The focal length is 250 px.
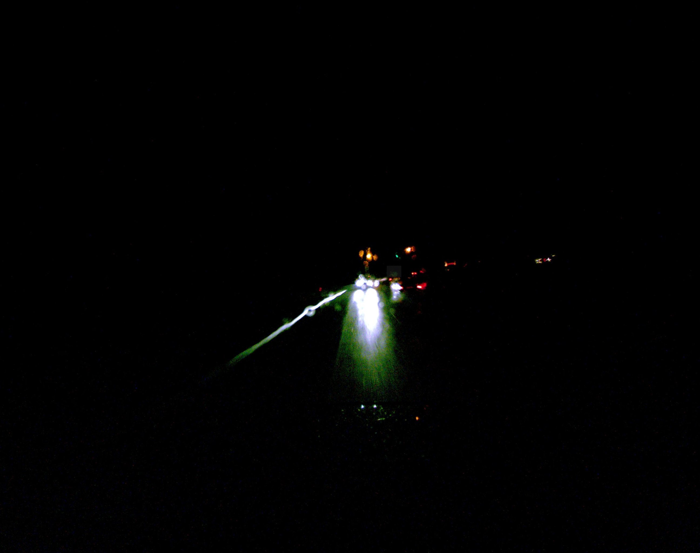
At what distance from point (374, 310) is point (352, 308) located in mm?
1444

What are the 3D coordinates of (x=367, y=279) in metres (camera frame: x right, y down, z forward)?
(2.13, -0.02, 33.18)

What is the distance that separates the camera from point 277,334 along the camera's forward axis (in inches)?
280

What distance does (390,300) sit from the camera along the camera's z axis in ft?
51.1

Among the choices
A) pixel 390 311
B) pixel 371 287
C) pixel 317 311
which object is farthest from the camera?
pixel 371 287

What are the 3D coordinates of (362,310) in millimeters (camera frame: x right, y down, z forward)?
(535, 1494, 11776)

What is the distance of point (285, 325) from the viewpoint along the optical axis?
8.22m

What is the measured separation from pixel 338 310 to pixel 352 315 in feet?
7.43

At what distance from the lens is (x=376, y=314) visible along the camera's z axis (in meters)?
10.4

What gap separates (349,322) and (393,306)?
418 cm

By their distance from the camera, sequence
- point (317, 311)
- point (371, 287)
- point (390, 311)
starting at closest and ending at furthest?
point (390, 311) → point (317, 311) → point (371, 287)

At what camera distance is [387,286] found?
3399cm

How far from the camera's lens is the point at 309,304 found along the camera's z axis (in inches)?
572

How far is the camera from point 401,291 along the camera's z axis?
16.5m

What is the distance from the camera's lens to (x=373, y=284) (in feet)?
107

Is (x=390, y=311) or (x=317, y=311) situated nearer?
(x=390, y=311)

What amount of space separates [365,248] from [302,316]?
232 ft

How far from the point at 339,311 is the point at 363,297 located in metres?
6.88

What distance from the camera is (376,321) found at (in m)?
8.85

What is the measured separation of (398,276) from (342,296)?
25037 millimetres

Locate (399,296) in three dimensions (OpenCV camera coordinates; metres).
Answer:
(3.39, 1.20, 17.35)
